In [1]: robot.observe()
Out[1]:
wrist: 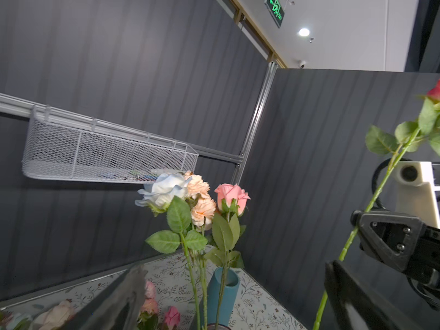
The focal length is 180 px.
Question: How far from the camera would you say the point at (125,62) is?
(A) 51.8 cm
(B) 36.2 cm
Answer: A

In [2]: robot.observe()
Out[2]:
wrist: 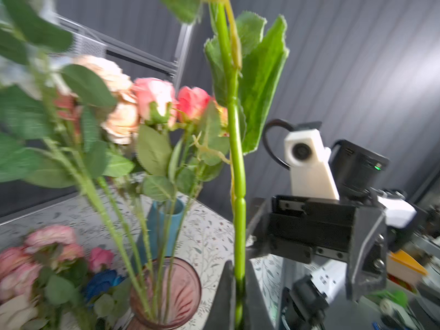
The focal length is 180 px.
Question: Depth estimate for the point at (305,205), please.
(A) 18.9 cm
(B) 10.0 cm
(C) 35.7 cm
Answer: A

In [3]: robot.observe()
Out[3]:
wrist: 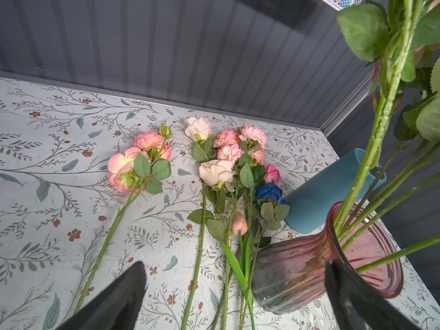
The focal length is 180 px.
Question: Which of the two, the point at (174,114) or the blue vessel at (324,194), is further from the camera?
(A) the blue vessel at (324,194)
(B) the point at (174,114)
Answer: B

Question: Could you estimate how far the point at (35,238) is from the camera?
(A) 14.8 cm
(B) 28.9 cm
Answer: B

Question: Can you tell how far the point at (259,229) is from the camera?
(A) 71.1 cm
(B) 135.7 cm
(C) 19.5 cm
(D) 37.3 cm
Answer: D

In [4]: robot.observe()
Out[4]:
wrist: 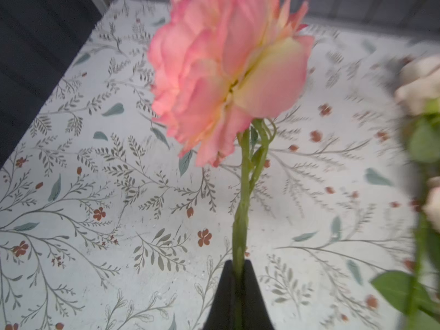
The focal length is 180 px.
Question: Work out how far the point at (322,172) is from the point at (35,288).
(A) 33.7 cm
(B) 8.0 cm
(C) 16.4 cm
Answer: A

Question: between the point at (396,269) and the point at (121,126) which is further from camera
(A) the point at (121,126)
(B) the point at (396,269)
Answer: A

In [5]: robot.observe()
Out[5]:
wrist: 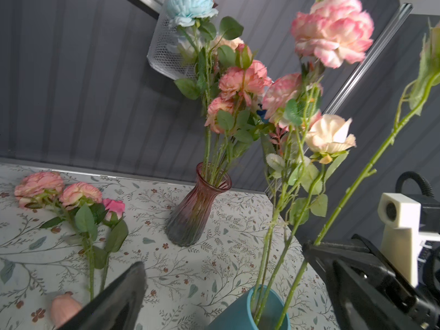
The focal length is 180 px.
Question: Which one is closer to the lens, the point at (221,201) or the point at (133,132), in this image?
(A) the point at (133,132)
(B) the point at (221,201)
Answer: A

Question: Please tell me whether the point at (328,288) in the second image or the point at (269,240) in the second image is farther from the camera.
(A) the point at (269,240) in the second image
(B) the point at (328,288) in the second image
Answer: B

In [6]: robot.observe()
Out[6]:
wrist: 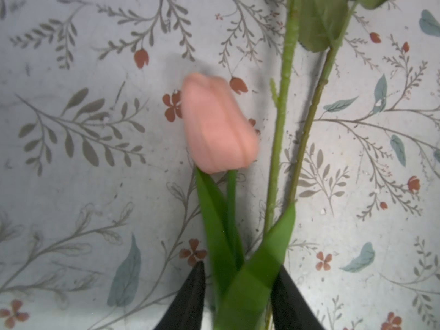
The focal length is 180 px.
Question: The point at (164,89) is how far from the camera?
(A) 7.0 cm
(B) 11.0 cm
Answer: B

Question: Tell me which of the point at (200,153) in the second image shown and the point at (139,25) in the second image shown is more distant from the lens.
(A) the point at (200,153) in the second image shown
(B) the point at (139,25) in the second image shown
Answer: B

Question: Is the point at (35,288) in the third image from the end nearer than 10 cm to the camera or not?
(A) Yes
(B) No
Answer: B

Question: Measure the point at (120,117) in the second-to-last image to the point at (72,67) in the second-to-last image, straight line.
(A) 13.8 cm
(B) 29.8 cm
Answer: A

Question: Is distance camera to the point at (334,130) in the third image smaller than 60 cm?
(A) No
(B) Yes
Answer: A

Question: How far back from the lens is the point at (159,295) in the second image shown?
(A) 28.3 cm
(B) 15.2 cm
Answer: A

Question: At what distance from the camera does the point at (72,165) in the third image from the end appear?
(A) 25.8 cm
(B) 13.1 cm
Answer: A

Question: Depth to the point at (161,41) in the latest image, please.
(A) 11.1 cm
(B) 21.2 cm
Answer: A

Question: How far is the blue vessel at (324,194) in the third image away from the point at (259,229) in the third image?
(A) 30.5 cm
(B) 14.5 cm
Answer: B

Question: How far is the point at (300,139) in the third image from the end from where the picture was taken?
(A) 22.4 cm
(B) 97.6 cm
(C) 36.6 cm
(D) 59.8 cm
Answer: A

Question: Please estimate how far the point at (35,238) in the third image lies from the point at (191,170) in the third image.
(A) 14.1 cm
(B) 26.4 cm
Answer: B

